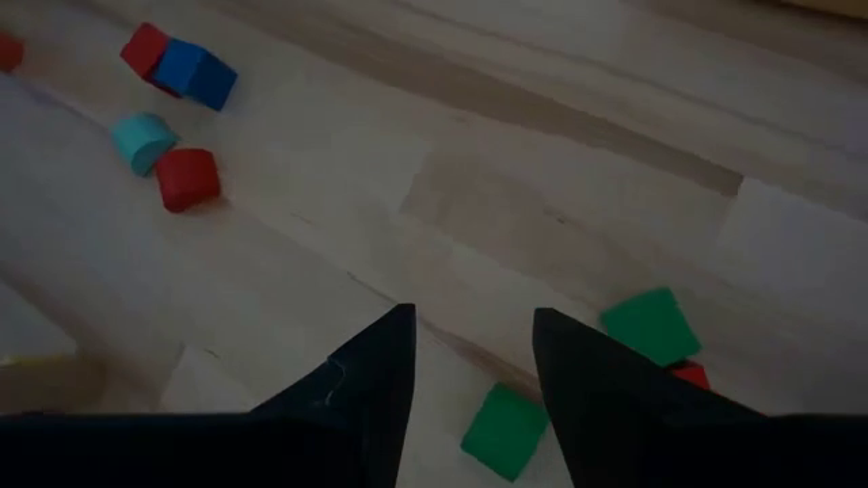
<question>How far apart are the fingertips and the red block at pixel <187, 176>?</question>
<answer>24.7 cm</answer>
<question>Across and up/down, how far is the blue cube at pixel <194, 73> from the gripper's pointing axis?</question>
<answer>left 16.2 cm, up 6.0 cm</answer>
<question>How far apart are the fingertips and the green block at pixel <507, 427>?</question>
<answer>12.3 cm</answer>
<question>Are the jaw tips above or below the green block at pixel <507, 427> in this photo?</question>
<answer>above</answer>
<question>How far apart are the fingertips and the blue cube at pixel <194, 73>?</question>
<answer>26.3 cm</answer>
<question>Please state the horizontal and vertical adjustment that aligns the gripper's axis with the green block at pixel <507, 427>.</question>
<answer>right 2.3 cm, down 9.8 cm</answer>
